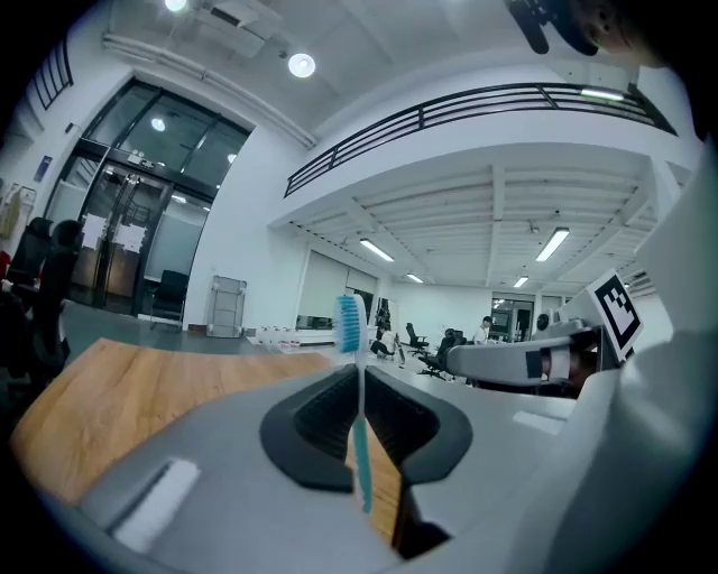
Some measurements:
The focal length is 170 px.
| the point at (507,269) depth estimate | 3.73 m |
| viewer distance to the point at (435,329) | 5.77 m |
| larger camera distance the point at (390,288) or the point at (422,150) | The point at (390,288) |
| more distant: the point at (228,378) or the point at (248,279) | The point at (248,279) |
